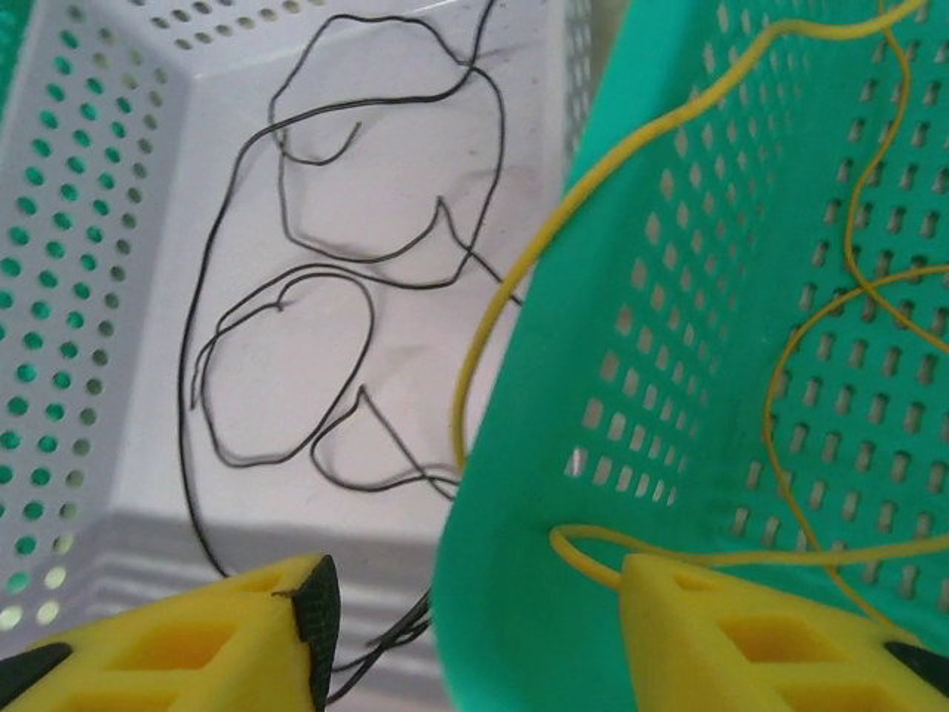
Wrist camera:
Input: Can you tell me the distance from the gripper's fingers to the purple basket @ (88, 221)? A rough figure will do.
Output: 29 centimeters.
